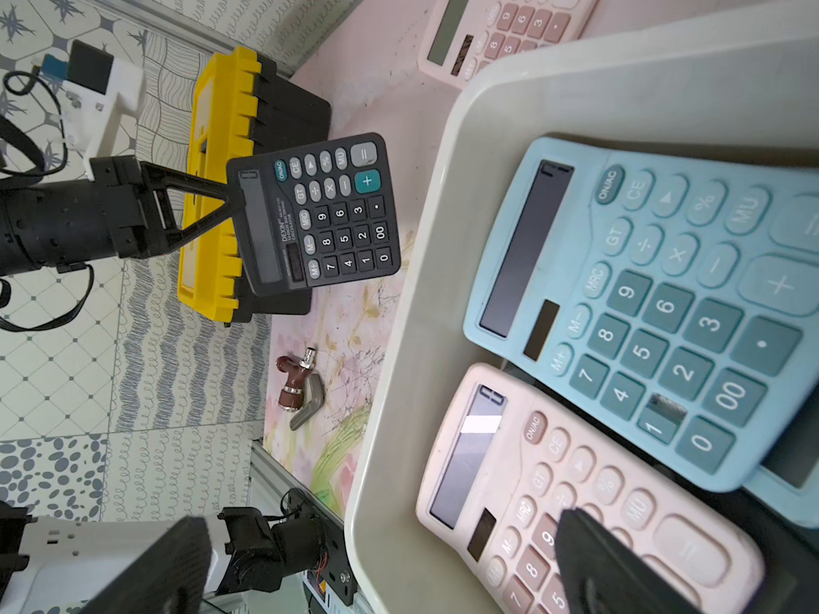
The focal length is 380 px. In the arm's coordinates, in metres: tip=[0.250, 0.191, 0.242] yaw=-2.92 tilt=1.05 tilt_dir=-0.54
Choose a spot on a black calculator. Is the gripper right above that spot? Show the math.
Black calculator: pixel (317, 228)
Going straight down, the gripper lands at: (615, 468)
Gap right in the image ≈ -0.216 m
Gap up in the image ≈ 0.171 m
Image right, in the arm's axes = (cos(yaw), sin(yaw)) = (cos(-2.92), sin(-2.92)) = (-0.976, -0.220)
Image up, in the arm's axes = (-sin(yaw), cos(yaw)) = (0.220, -0.976)
Move = gap right × image right + gap up × image up = -0.216 × (-0.976, -0.220) + 0.171 × (0.220, -0.976) = (0.248, -0.119) m
New position = tip + move = (0.250, 0.191) + (0.248, -0.119) = (0.498, 0.072) m
Distance to move = √(0.248² + (-0.119)²) = 0.275 m
Lined up (within 0.02 m)? 0.275 ≥ 0.02, so no
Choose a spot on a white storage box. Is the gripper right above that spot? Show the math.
White storage box: pixel (793, 82)
Going straight down, the gripper lands at: (615, 468)
Gap right in the image ≈ 0.077 m
Gap up in the image ≈ 0.121 m
Image right, in the arm's axes = (cos(yaw), sin(yaw)) = (cos(-2.92), sin(-2.92)) = (-0.976, -0.220)
Image up, in the arm's axes = (-sin(yaw), cos(yaw)) = (0.220, -0.976)
Move = gap right × image right + gap up × image up = 0.077 × (-0.976, -0.220) + 0.121 × (0.220, -0.976) = (-0.049, -0.135) m
New position = tip + move = (0.250, 0.191) + (-0.049, -0.135) = (0.201, 0.056) m
Distance to move = √((-0.049)² + (-0.135)²) = 0.144 m
Lined up (within 0.02 m)? 0.144 ≥ 0.02, so no
